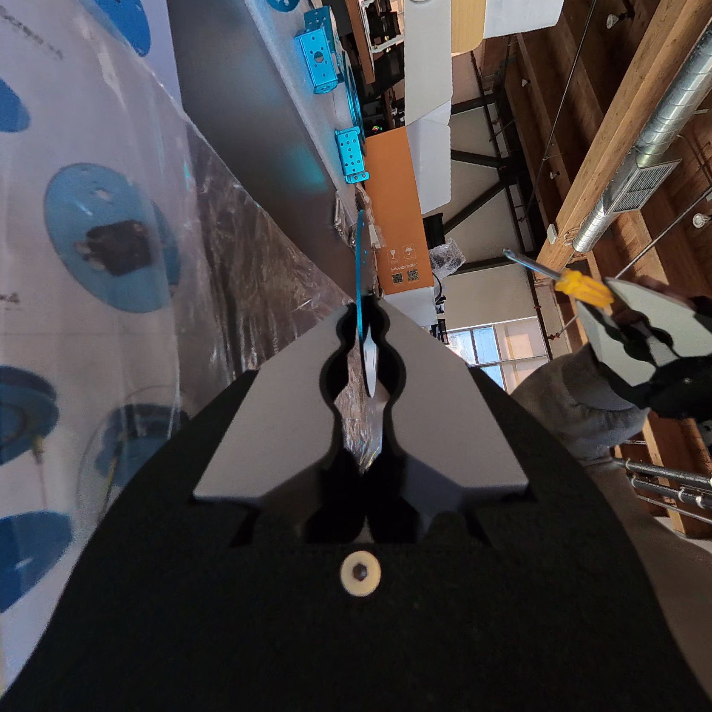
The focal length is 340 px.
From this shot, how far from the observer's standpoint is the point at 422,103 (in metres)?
0.551

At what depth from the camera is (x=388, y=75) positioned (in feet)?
8.849

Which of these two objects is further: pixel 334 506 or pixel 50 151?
pixel 334 506

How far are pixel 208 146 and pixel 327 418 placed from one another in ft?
0.425

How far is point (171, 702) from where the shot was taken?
0.042m

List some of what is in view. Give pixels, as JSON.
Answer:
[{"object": "blue disc", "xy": [364, 263]}]

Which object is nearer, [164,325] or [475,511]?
[475,511]

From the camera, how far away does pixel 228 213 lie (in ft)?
0.488

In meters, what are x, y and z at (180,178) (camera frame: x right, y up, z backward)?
(-0.063, 0.064, -0.121)

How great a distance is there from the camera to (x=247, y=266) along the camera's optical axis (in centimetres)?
15.9

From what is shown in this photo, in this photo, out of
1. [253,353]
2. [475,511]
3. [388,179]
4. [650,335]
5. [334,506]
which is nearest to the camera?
[475,511]

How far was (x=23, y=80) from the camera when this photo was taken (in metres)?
0.075

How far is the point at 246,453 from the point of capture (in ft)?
0.243

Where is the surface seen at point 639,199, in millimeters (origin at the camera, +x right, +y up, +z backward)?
(2802, 1560, -3193)

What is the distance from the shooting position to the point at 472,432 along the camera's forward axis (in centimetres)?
7.7

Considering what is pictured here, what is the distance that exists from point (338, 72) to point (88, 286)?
357 mm

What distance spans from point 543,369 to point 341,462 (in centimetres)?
42.2

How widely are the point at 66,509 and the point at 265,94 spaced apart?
23.6 centimetres
